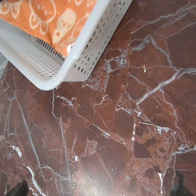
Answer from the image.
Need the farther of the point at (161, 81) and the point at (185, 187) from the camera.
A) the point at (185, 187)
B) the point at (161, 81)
B
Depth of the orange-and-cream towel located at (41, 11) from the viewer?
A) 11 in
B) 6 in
A
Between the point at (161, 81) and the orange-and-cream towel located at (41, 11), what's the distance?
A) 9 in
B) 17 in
A
